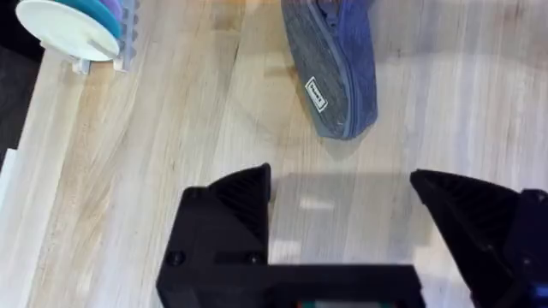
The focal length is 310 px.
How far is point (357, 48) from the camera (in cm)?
31.9
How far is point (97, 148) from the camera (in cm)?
44.7
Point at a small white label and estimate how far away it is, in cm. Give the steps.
Pixel: (316, 93)
Opposite edges: (308, 79), (323, 108)
Size in pixels = √((323 − 308)² + (108 − 79)²) = 33 px
Physical size ≈ 3.8 cm
Depth = focal length × physical size ÷ size in pixels = 310 × 3.8 ÷ 33 = 35.7 cm
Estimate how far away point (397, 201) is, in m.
0.363
